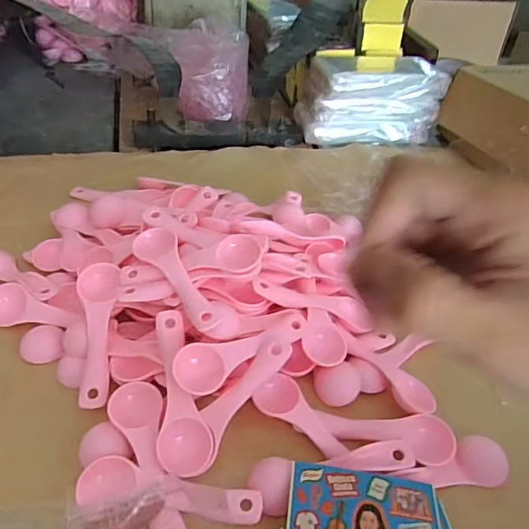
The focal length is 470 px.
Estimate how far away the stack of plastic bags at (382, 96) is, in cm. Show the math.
Edge pixels: (294, 106), (440, 105)
Physical size parallel to the image plane ≈ 22.3 cm
Apparent size = sqrt((440 - 294)^2 + (106 - 105)^2) = 146 px
Depth = focal length * physical size / apparent size = 470 * 22.3 / 146 = 71.8 cm
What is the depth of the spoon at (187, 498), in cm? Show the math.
Edge pixels: (78, 477), (256, 523)
Physical size parallel to the image plane ≈ 11.6 cm
Apparent size = sqrt((256 - 78)^2 + (523 - 477)^2) = 184 px
Depth = focal length * physical size / apparent size = 470 * 11.6 / 184 = 29.6 cm
